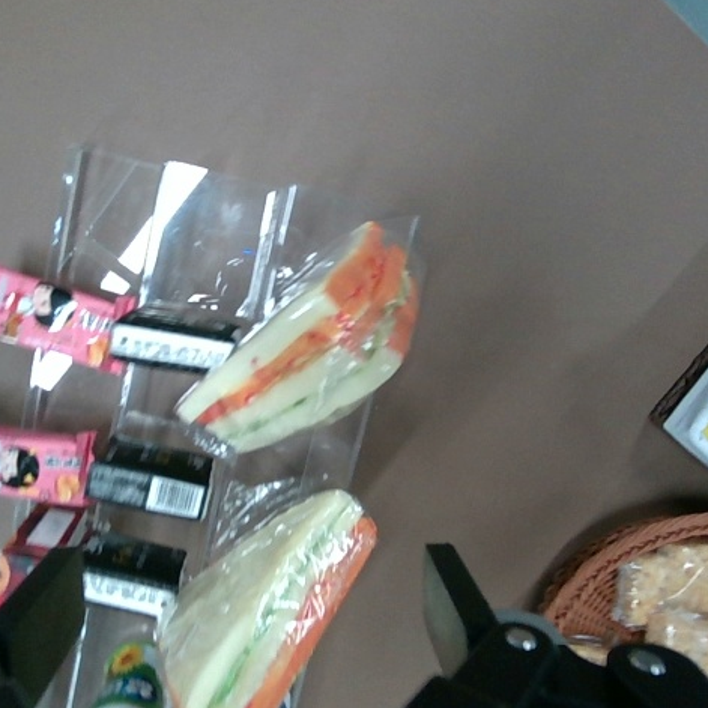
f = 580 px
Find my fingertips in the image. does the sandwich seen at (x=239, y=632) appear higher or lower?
The sandwich seen at (x=239, y=632) is lower in the image.
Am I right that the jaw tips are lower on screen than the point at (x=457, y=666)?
No.
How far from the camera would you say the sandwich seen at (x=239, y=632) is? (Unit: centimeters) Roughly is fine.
Close to 28 centimetres.
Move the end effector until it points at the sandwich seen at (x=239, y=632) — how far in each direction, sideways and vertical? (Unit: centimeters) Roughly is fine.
The move is 2 centimetres left and 10 centimetres down.
